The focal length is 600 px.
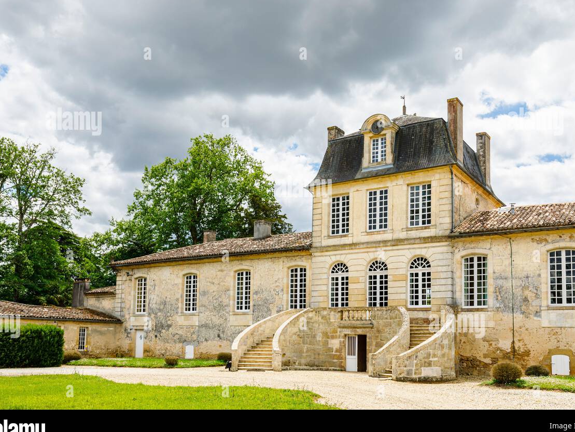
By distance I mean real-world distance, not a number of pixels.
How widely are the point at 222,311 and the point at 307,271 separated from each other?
512 cm

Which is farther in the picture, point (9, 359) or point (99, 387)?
point (9, 359)

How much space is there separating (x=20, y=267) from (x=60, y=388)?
24191 millimetres

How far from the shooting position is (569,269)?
66.2 ft

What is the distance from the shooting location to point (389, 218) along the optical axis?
24304 millimetres

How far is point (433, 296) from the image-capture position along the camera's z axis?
22.7m

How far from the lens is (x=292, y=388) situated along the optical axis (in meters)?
15.3

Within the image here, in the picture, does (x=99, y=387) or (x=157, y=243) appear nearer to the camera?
(x=99, y=387)

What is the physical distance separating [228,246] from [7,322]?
10568 millimetres

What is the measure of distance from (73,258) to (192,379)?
2907 centimetres

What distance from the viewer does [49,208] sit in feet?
125

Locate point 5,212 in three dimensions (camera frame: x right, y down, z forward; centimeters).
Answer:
(-1711, -21, 3707)

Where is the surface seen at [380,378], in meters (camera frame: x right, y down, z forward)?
(2.98, 5.19, 19.15)

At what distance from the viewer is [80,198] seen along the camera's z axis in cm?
3919

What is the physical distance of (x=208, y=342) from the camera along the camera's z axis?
29144 millimetres

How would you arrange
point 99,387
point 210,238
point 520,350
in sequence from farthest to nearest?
1. point 210,238
2. point 520,350
3. point 99,387

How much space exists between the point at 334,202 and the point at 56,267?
67.3 feet

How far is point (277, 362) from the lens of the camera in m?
21.6

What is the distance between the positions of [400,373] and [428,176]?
8543mm

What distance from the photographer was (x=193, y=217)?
1670 inches

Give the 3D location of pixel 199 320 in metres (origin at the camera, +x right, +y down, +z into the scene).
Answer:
(-4.31, 5.11, 29.62)
